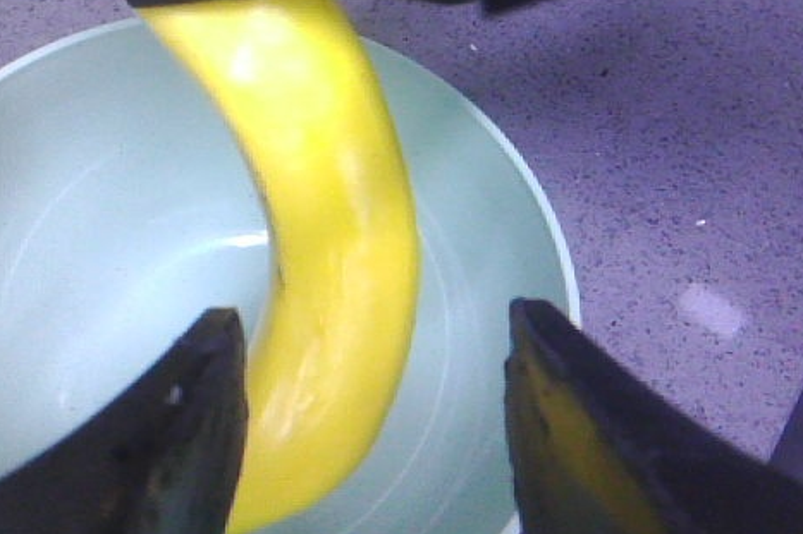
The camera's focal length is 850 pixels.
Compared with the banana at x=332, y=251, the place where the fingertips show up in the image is lower.
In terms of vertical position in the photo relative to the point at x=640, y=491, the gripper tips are further up.
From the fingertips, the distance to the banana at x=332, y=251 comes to 54 mm.
